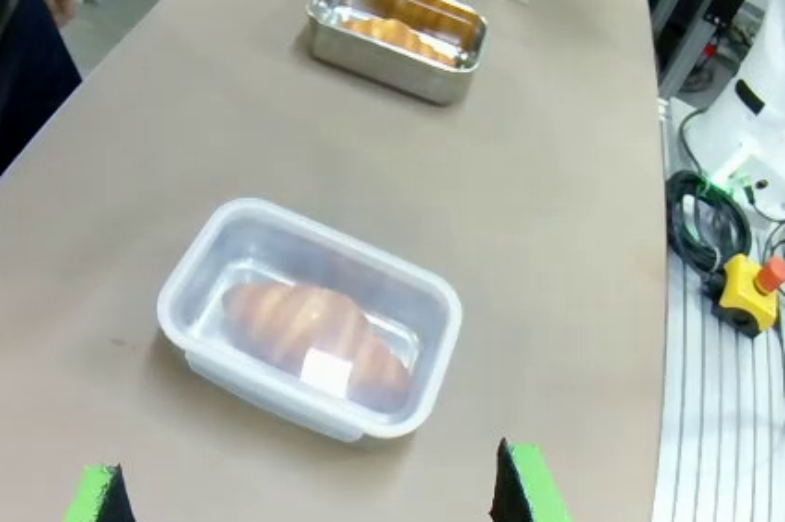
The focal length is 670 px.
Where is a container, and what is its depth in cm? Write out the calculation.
Pixel: (332, 385)
Endpoints: (178, 265), (440, 383)
Apparent span = √((440 - 178)² + (383 - 265)²) = 287 px
Actual span ≈ 19.7 cm
Distance = focal length · actual span / apparent span = 670 · 19.7 / 287 = 46.0 cm
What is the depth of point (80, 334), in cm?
47.4
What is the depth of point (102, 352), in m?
0.468
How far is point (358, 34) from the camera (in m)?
0.635
